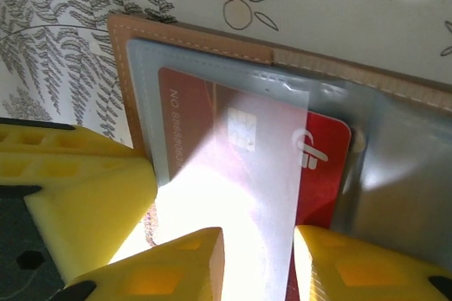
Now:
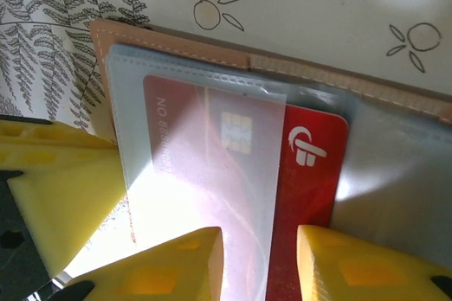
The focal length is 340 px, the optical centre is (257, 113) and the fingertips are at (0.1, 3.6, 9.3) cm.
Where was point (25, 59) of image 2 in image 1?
[53, 62]
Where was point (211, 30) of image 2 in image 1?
[242, 30]
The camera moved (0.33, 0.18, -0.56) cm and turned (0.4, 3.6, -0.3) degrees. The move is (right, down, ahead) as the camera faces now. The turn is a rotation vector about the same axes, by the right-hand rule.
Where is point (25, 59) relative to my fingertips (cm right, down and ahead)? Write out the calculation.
In image 1: (53, 62)
Lens distortion: small
Corrected for the turn = (53, 62) rotated by (-0.4, -3.6, 0.3) degrees = (23, 61)
Shift in x = 23 - 25 = -2 px, too small to triangulate
Depth ≈ 14.6 cm
Right of the camera ≈ -10.1 cm
Down from the camera ≈ -2.4 cm
Offset = (right, down, depth) - fingertips = (-10.1, -2.4, 14.6) - (0.1, 3.6, 9.3) = (-10.2, -6.0, 5.3) cm
Is that point where the fingertips would close? no
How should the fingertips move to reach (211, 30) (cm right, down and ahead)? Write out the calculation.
In image 1: (242, 30)
Lens distortion: small
Corrected for the turn = (242, 30) rotated by (-0.4, -3.6, 0.3) degrees = (221, 32)
Shift in x = 221 - 211 = 10 px
Pixels from centre = 221 - 257 = -36 px
Depth = (focal length × move right - pixels from centre × move ahead) / shift = (340 × 0.33 - (-36) × (-0.56)) / 10 = (112.2 - 20.16) / 10 = 92.04 / 10 = 9.2 cm
Right of the camera = (x - centre x) × depth / focal length = (211 - 257) × 9.2 / 340 = -1.2 cm
Down from the camera = (y - centre y) × depth / focal length = (30 - 113) × 9.2 / 340 = -2.2 cm
Offset = (right, down, depth) - fingertips = (-1.2, -2.2, 9.2) - (0.1, 3.6, 9.3) = (-1.3, -5.8, -0.1) cm
Is that point where the fingertips would close? no
